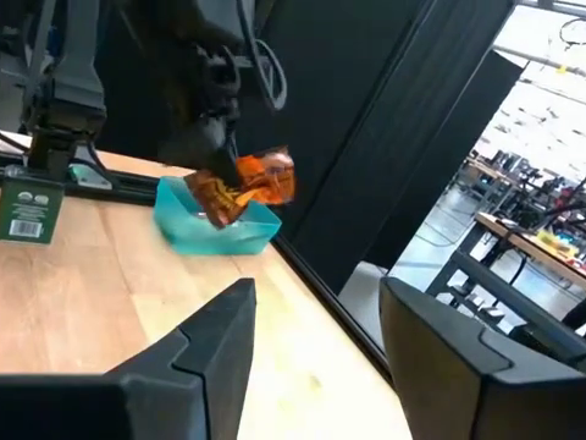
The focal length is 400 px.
[request] How far is the packet located at (249, 183) displaced sideways from the gripper fingers in mm? Roughly is fine.
[reply] Left 42 millimeters.
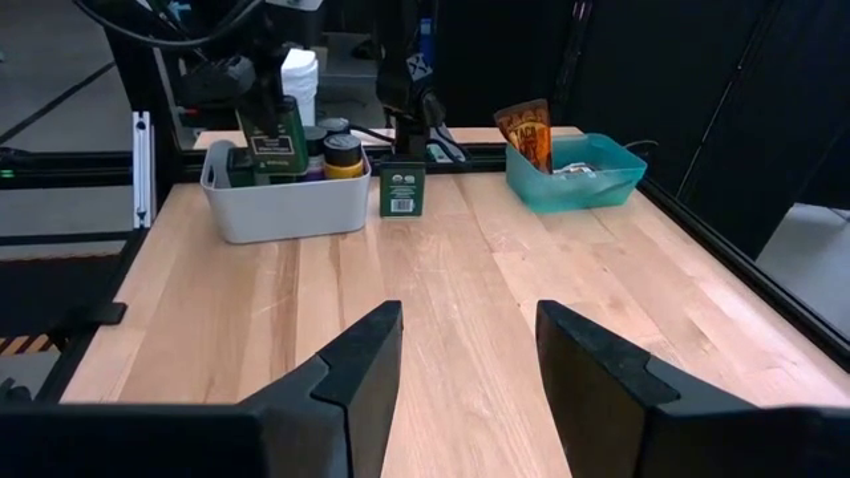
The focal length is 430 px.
[request] How far is the jars located at (344, 153) displaced sideways from the gripper fingers in mm? Roughly is fine.
[reply] Left 109 millimeters.
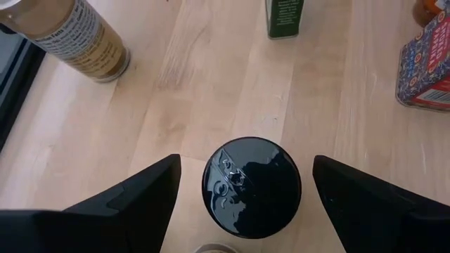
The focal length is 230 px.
[request] How far is the green tin located at (285, 17) displaced sideways from the gripper fingers in mm? Roughly is fine.
[reply] Right 43 millimeters.
